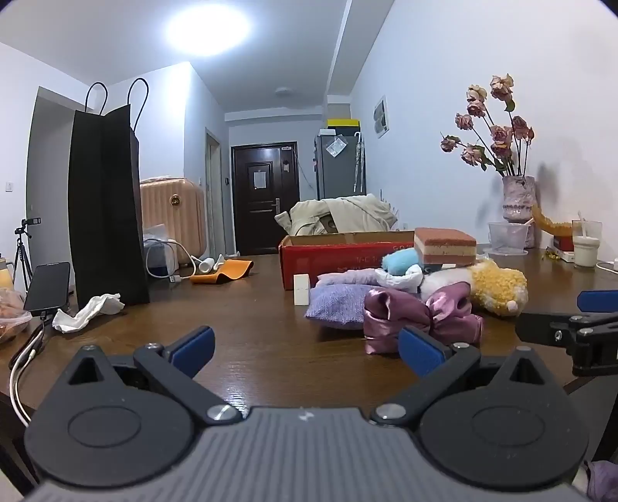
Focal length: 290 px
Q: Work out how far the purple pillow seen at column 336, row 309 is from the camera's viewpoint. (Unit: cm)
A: 27.8 cm or so.
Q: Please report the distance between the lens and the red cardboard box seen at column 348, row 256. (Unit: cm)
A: I'd say 45.6 cm.
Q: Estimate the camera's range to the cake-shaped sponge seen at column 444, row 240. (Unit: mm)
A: Depth: 323 mm.
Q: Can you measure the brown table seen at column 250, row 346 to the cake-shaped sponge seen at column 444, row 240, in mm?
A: 252 mm or so.
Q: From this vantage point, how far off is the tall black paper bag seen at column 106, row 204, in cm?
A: Around 36.1 cm.
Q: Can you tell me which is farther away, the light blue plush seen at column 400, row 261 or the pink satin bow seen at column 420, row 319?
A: Farther: the light blue plush
